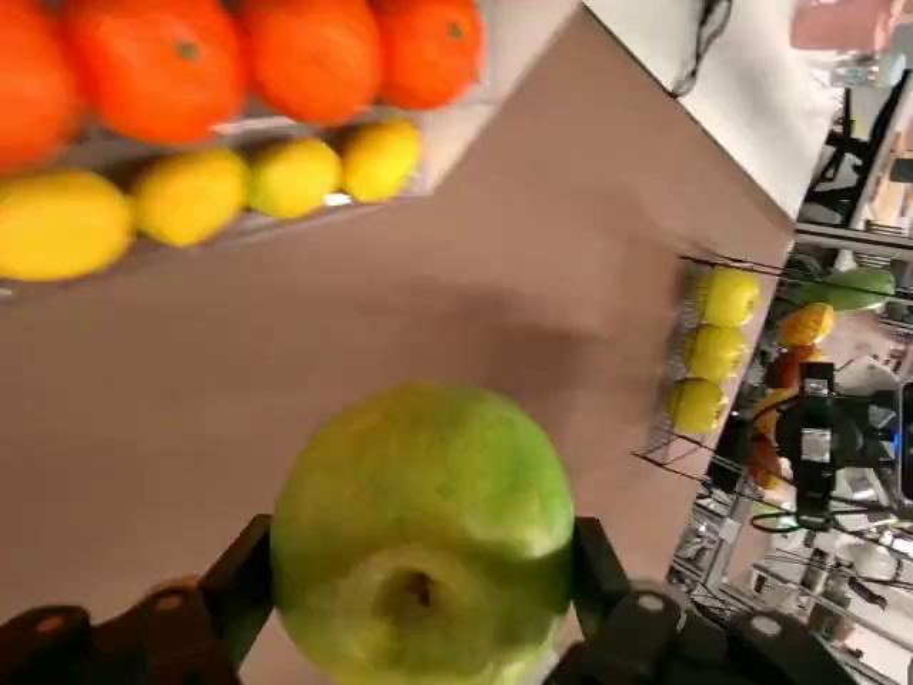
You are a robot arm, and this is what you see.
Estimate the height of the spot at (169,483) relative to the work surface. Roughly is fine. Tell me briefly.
It's 0.00 m up.
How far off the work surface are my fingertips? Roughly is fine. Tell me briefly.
I'd estimate 0.33 m.
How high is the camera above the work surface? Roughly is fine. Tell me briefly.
The camera is at 0.42 m.
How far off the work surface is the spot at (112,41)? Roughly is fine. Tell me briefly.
Its height is 0.15 m.
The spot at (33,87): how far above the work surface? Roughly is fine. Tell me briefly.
It's 0.16 m up.
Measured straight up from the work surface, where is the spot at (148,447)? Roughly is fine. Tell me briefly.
Its height is 0.00 m.
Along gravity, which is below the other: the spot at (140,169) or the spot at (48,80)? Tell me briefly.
It's the spot at (140,169).
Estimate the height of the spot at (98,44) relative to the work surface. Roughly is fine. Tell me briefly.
Its height is 0.15 m.
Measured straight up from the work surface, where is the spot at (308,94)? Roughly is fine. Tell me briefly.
Its height is 0.16 m.
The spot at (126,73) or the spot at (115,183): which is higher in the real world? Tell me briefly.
It's the spot at (126,73).
